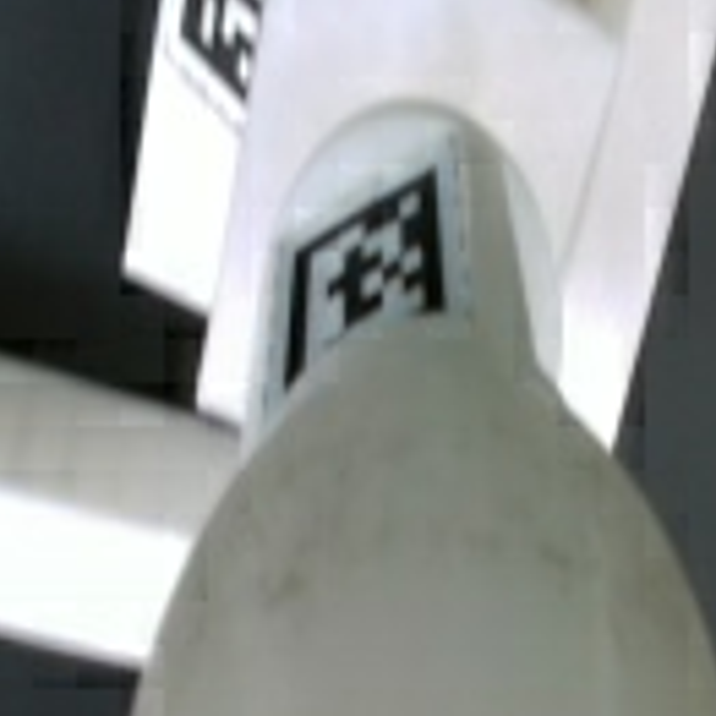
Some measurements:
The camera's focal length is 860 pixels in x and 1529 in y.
The surface at (210, 139) and the surface at (57, 653) are 3.8 inches apart.
From the camera's viewpoint, the farther of the surface at (407, 664) and the surface at (210, 139) is the surface at (210, 139).
The distance between the lens and the surface at (483, 478) is 2.5 inches.
